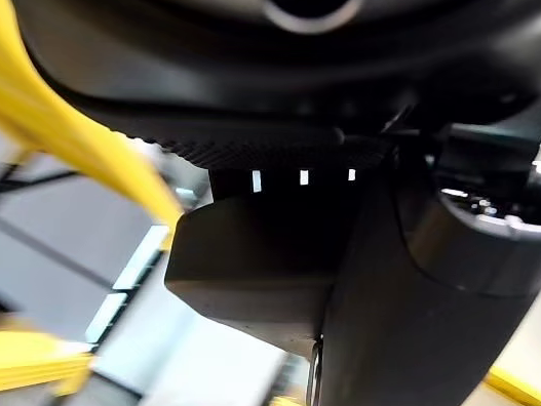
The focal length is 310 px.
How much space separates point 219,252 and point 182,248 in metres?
0.02

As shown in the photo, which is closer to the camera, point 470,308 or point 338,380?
point 470,308

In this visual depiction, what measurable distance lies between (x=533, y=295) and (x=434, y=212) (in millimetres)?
28

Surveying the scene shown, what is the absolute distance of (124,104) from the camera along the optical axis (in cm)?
6.2

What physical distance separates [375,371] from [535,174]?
0.06 meters

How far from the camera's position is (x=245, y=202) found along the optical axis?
0.10 metres

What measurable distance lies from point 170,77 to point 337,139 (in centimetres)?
3.1

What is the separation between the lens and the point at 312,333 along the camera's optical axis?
0.314 ft

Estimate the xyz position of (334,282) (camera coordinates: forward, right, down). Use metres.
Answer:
(0.078, 0.017, 0.021)

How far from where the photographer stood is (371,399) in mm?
74

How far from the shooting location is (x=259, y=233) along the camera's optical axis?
0.09 meters

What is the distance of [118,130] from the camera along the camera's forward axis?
0.07 meters

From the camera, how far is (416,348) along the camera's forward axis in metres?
0.06

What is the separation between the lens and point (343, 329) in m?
0.07

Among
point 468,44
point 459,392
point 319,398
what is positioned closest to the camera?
point 468,44

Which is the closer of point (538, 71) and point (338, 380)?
point (538, 71)

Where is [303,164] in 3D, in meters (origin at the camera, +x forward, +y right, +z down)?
(0.086, 0.009, -0.010)

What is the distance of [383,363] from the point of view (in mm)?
67

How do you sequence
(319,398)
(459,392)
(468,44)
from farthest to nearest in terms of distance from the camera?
1. (319,398)
2. (459,392)
3. (468,44)

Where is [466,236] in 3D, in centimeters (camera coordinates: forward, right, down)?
(4.9, 3.4, 0.6)

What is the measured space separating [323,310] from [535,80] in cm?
7.0

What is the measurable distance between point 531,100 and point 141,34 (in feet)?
0.21

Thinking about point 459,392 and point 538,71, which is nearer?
point 538,71
